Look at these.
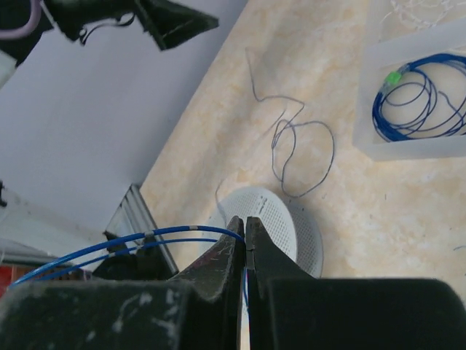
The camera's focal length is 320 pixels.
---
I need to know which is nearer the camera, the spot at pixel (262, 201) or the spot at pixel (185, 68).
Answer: spot at pixel (262, 201)
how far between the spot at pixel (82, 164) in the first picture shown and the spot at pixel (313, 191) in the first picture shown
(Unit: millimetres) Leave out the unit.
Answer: 632
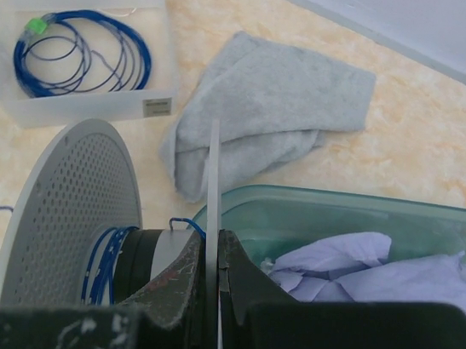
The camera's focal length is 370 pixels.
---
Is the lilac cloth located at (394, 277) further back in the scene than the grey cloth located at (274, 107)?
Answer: No.
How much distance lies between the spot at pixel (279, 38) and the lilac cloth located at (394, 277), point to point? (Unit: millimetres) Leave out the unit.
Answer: 319
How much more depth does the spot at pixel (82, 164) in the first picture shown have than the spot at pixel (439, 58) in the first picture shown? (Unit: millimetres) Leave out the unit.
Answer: 464
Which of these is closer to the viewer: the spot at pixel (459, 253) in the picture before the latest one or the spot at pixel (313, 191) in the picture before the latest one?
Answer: spot at pixel (459, 253) in the picture before the latest one
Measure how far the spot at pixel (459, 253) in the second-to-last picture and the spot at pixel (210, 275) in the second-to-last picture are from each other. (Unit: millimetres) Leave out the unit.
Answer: 351
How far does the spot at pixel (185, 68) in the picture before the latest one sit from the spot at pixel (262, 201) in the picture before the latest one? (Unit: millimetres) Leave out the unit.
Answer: 525
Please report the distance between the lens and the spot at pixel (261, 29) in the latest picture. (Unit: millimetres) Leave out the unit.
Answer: 480
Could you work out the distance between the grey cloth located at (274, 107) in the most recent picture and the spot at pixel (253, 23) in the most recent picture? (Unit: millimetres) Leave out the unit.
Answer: 153
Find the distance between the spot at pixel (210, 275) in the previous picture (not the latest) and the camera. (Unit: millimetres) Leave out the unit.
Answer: 79
